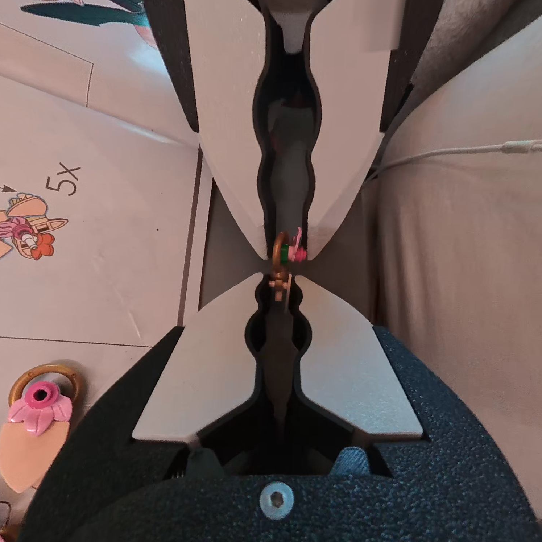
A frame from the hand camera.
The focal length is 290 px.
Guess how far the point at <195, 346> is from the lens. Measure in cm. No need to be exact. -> 9cm
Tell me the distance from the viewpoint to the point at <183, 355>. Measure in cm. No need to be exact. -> 8cm
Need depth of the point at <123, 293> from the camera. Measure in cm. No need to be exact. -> 12cm
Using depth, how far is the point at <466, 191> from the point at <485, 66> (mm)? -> 74mm
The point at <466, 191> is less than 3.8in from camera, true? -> no
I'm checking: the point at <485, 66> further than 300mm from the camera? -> no
